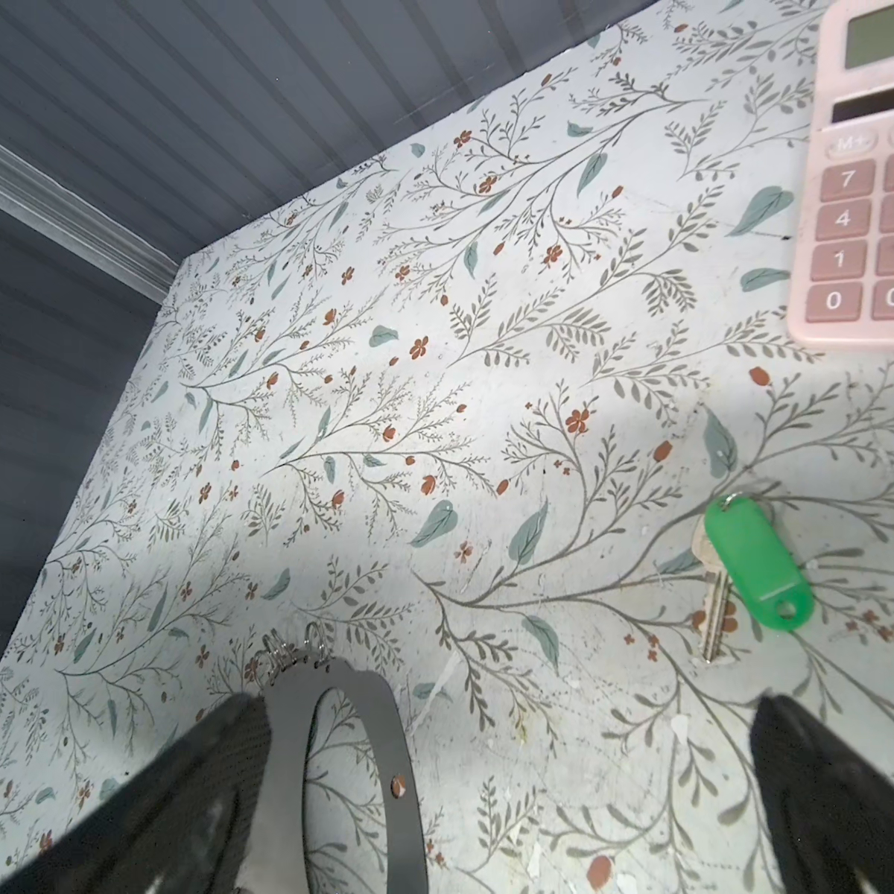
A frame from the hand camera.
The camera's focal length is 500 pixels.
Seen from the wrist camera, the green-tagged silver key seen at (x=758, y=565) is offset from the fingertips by 92 millimeters to the right.
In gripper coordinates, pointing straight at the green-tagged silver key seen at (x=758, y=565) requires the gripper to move down.
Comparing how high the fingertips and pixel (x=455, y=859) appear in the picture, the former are higher.
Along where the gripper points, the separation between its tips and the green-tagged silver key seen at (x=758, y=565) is 80 millimeters.
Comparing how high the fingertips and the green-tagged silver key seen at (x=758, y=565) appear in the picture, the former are lower.
